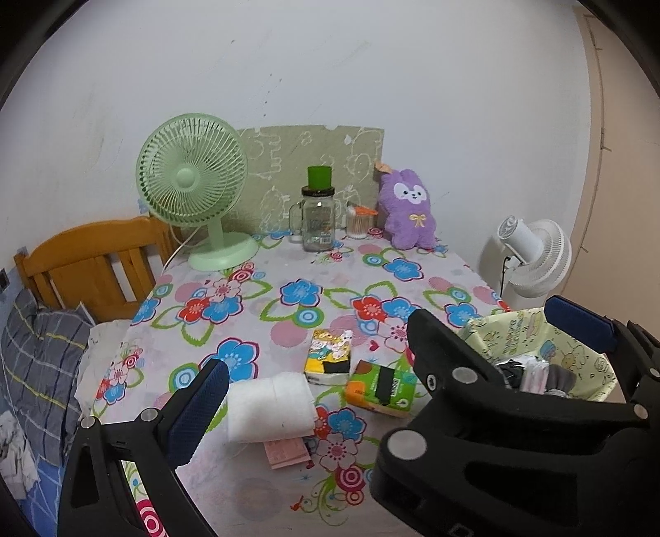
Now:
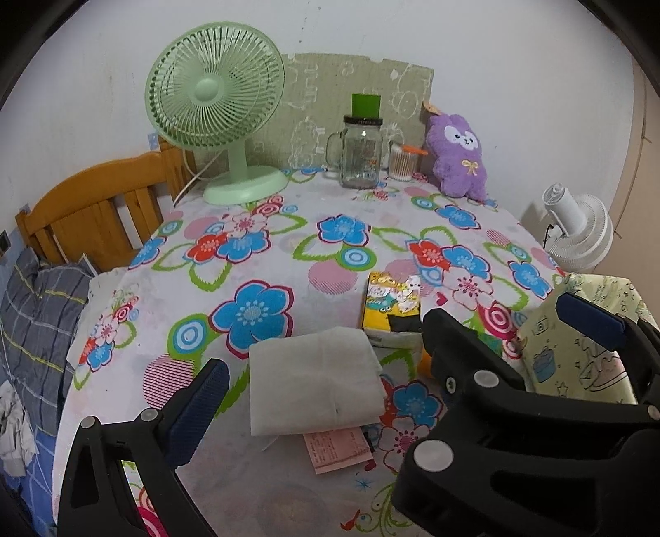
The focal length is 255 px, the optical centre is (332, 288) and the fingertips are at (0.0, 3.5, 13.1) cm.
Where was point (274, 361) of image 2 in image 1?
[245, 394]
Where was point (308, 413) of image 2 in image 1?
[265, 427]
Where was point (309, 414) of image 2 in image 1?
[266, 427]
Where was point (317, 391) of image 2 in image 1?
[272, 413]
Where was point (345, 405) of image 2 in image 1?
[288, 422]
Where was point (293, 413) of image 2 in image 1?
[255, 427]
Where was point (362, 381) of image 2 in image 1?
[300, 406]
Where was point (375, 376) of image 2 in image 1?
[308, 403]
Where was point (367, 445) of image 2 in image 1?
[306, 451]
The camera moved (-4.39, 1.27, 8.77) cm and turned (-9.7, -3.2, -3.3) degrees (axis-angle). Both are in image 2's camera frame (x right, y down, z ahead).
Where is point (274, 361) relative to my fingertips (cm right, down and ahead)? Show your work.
Match in image 1: (245, 394)
Lens distortion: too large to triangulate
Estimated depth ≈ 17.0 cm
Right of the camera ≈ -4.1 cm
Down from the camera ≈ 5.0 cm
From the fingertips = (right, down, depth) - fingertips = (-4.1, 5.0, 17.0) - (0.0, 3.5, 13.1) = (-4.1, 1.5, 3.9) cm
Between the fingers? no
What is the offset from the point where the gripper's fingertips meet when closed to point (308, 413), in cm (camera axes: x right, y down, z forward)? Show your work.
Match in image 1: (265, 427)
Lens distortion: too large to triangulate
Estimated depth ≈ 14.6 cm
Right of the camera ≈ -1.5 cm
Down from the camera ≈ 7.8 cm
From the fingertips = (right, down, depth) - fingertips = (-1.5, 7.8, 14.6) - (0.0, 3.5, 13.1) = (-1.5, 4.3, 1.5) cm
Between the fingers? no
